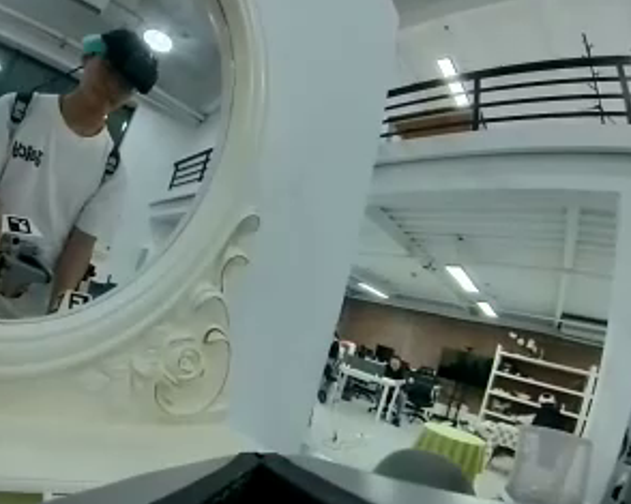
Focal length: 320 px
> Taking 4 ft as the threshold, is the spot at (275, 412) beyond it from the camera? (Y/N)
N
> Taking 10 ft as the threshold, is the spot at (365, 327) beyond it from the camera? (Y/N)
Y
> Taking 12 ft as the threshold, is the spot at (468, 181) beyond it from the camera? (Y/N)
N
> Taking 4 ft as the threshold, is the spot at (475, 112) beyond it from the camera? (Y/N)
Y
